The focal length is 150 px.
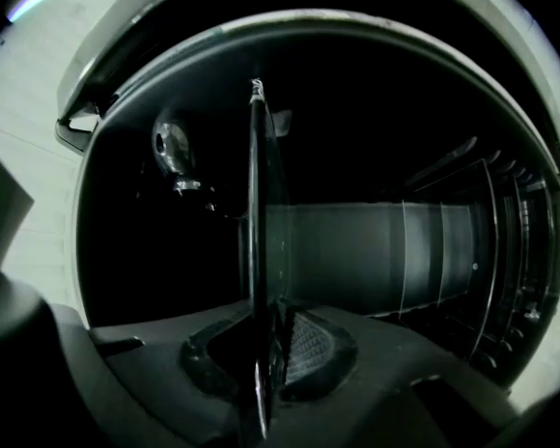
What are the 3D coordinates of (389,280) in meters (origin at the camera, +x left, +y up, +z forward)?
(-0.254, -0.127, 0.282)

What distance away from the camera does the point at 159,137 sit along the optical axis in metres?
0.079

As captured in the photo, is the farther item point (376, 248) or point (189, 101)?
point (376, 248)

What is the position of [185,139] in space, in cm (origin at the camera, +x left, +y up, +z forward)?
(6.9, 6.4, 8.8)

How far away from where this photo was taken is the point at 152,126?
7.4 cm

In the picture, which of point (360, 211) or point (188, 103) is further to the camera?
point (360, 211)

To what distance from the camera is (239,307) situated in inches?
3.28

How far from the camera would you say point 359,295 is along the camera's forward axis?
11.11 inches

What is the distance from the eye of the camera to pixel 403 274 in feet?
0.914

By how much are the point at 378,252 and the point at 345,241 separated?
85 millimetres

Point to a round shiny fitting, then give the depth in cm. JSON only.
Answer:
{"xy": [173, 148], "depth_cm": 8.6}

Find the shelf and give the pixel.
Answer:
(260,179)

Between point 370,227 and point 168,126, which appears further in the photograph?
point 370,227

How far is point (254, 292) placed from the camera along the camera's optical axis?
0.079m

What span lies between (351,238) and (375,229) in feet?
0.194

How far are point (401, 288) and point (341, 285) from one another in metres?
0.158

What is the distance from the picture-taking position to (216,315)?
70 millimetres

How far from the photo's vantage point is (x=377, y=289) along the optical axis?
0.929ft
